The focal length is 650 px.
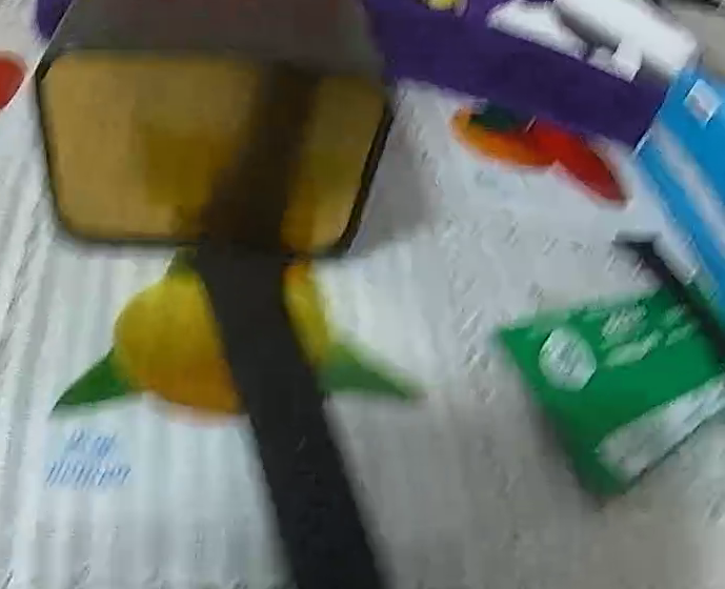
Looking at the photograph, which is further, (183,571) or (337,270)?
(337,270)

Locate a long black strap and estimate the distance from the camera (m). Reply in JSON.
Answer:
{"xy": [310, 508], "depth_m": 0.129}

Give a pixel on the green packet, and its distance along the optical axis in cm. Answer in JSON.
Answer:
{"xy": [621, 387], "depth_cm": 18.0}

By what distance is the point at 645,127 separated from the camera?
0.939 feet

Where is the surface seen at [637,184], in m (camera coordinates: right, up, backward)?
(0.126, 0.057, -0.277)

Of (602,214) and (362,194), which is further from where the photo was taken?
(602,214)

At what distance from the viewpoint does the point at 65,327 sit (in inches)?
5.74

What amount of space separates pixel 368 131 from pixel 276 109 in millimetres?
22

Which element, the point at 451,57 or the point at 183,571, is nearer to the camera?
the point at 183,571

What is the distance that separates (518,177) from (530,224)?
27mm

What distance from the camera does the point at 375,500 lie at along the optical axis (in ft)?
0.450

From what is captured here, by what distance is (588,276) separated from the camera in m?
0.217

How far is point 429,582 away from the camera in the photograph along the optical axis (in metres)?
0.128

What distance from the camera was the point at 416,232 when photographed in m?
0.203

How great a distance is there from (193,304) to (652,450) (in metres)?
0.132

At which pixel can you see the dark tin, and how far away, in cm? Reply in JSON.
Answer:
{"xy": [209, 87], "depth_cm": 13.5}

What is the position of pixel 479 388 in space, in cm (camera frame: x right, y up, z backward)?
(3.1, -2.3, -16.7)

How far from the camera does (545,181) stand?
0.817ft

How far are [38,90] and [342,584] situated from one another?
12.5cm

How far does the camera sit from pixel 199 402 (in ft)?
0.463
